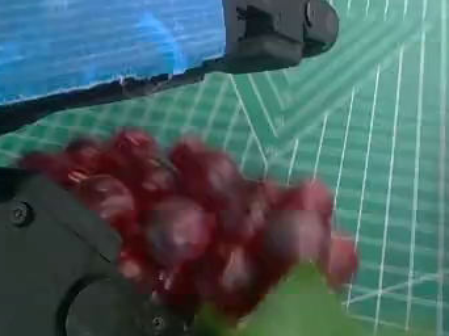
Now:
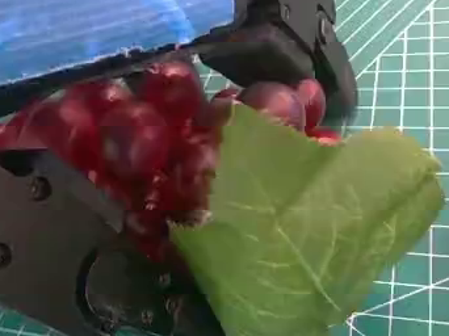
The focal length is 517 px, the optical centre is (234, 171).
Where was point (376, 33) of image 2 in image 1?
[353, 69]
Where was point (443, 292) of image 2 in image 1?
[389, 298]
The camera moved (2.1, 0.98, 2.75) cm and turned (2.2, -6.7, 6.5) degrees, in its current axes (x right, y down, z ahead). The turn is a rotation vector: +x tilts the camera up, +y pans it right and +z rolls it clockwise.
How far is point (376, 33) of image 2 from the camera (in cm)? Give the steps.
In image 1: (353, 69)
Lens distortion: small
Without the rotation = (353, 69) rotated by (-2.2, 6.7, -6.5) degrees = (406, 70)
Shift in y = 70 - 33 = 37 px
Pixels from centre = 70 - 171 = -101 px
Depth = (focal length × move down - pixels from centre × move ahead) / shift = (517 × 0.98 - (-101) × 2.75) / 37 = (506.66 - (-277.75)) / 37 = 784.41 / 37 = 21.2 cm
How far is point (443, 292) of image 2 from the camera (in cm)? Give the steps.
In image 1: (389, 298)
Lens distortion: small
Without the rotation = (389, 298) rotated by (-2.2, 6.7, -6.5) degrees = (475, 303)
Shift in x = 475 - 443 = 32 px
Pixels from centre = 475 - 234 = 241 px
Depth = (focal length × move right - pixels from centre × move ahead) / shift = (517 × 2.1 - 241 × 2.75) / 32 = (1085.7 - 662.75) / 32 = 422.95 / 32 = 13.2 cm
